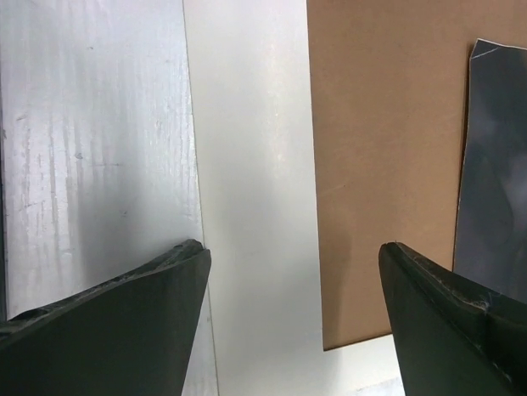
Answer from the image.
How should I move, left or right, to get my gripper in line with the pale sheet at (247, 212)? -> left
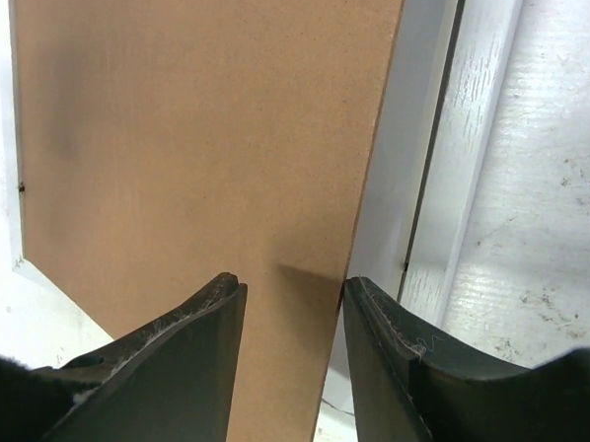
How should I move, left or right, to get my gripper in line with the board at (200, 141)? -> left
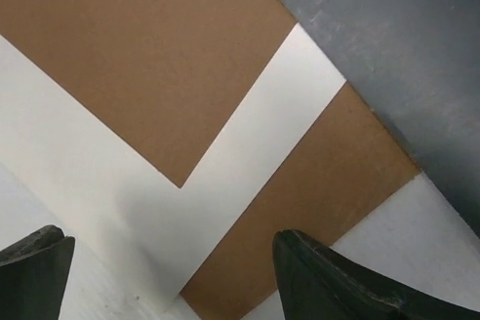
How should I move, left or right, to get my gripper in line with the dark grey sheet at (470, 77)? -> right
